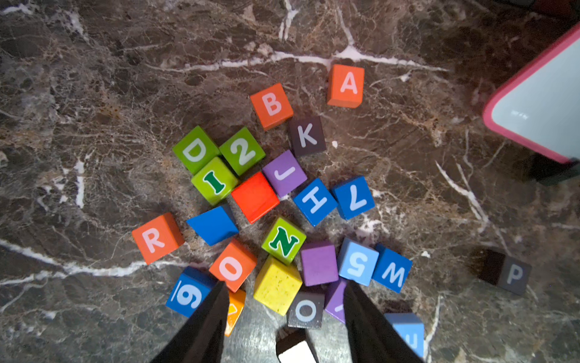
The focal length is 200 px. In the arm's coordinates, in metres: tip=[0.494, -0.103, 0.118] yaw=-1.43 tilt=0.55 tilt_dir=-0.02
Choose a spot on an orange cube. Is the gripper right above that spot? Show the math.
Orange cube: at (234, 310)
Going straight down, the gripper lands at: (276, 247)
Offset right in the picture ≈ -0.035 m
Offset up in the picture ≈ -0.049 m
Picture right, in the arm's axes = (cos(yaw), sin(yaw)) = (cos(-1.43), sin(-1.43)) = (0.140, -0.990)
Picture up, in the arm's axes = (-sin(yaw), cos(yaw)) = (0.990, 0.140)
Move = offset right * picture right + offset up * picture up = -0.035 * (0.140, -0.990) + (-0.049) * (0.990, 0.140) = (-0.053, 0.028) m
Target = tip + move = (0.494, -0.103) + (-0.053, 0.028) = (0.441, -0.075) m
Distance to move = sqrt((-0.053)^2 + 0.028^2) = 0.060 m
Lined up (within 0.02 m)? 0.060 >= 0.02, so no
